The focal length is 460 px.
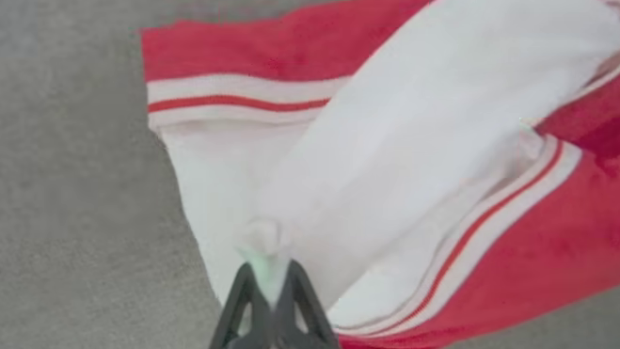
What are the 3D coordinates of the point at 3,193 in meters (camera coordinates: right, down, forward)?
(-0.138, 0.008, 0.197)

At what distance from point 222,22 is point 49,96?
0.081m

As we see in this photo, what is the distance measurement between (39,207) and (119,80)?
2.70 inches

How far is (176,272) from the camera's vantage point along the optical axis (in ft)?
0.692

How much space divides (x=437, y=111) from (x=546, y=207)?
0.231 feet

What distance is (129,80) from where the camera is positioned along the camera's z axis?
19.6cm

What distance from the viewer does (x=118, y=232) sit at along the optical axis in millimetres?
205

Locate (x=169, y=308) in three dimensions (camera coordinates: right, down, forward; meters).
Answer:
(-0.068, 0.064, 0.214)

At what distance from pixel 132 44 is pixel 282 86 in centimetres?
6.7

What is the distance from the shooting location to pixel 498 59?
0.188 metres

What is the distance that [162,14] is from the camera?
7.62 inches

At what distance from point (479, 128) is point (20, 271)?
21.0cm

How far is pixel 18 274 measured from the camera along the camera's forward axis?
20.3 centimetres

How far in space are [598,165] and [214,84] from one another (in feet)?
0.542

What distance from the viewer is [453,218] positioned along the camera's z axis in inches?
7.68

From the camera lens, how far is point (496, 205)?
0.655 ft

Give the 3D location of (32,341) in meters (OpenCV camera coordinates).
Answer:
(-0.135, 0.081, 0.209)

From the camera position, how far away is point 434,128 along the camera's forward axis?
180 millimetres
